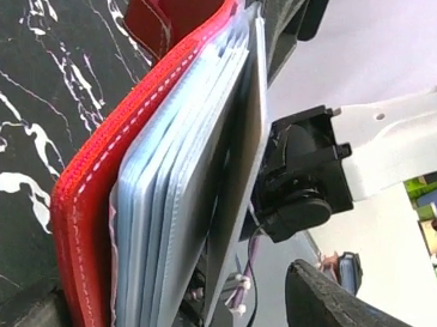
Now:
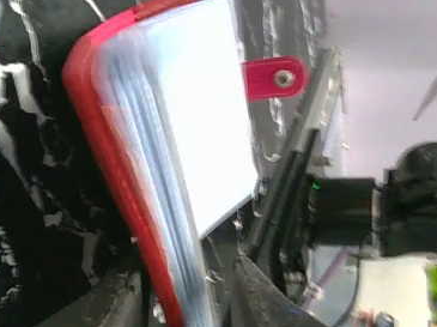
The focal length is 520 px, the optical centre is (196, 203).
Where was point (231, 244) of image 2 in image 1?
hidden
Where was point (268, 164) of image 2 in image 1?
hidden
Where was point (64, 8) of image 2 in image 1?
out of view
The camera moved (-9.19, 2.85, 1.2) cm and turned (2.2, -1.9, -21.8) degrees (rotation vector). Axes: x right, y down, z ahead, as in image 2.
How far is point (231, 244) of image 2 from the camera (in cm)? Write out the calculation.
Match in image 1: hidden, so can't triangulate
Depth by eye ≈ 29.6 cm
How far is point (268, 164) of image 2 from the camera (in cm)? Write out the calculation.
Match in image 1: hidden, so can't triangulate
Depth by eye ≈ 37.0 cm
